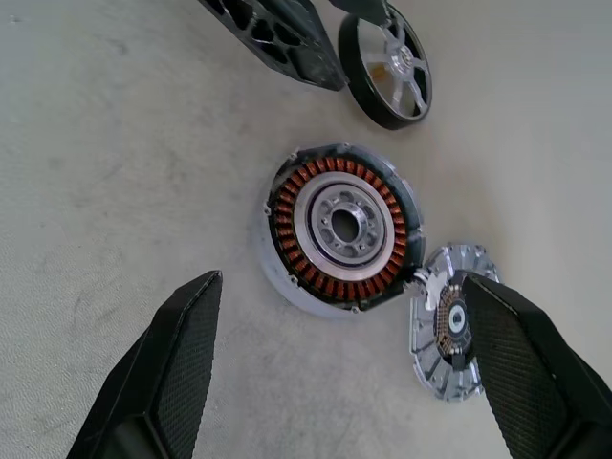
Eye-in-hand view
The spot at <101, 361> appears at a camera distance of 15.0 cm.
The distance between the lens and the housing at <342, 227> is 19.5 cm.
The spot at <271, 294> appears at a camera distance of 18.5 cm.
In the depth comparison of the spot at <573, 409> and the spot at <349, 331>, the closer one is the spot at <573, 409>.
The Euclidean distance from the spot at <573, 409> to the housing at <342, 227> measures 13.9 cm.
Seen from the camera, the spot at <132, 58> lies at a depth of 18.7 cm.
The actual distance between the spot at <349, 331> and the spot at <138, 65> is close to 17.5 cm.
